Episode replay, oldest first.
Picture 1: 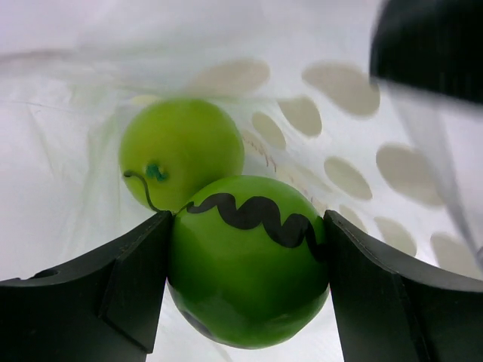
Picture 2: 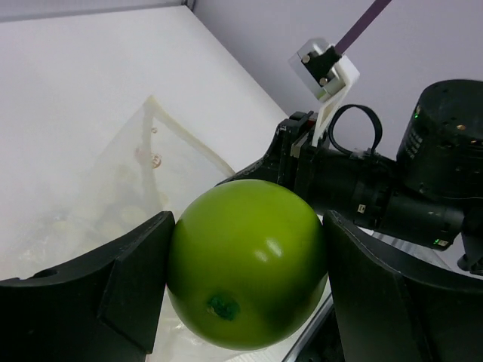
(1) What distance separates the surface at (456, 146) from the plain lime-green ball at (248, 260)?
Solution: 5.2 inches
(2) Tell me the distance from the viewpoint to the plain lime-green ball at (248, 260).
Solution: 4.4 inches
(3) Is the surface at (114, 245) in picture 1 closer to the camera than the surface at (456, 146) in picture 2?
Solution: Yes
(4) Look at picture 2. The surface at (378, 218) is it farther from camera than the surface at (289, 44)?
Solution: No
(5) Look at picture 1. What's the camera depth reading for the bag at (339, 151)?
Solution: 10.0 inches
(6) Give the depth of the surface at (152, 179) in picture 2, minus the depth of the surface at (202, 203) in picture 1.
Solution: 13.3 inches
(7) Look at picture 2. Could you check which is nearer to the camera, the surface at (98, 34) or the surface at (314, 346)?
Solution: The surface at (314, 346)
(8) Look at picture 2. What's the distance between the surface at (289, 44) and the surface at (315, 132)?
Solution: 19.9 inches
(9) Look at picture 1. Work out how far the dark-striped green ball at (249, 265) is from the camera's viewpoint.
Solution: 4.3 inches
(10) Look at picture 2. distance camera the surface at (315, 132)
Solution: 8.7 inches
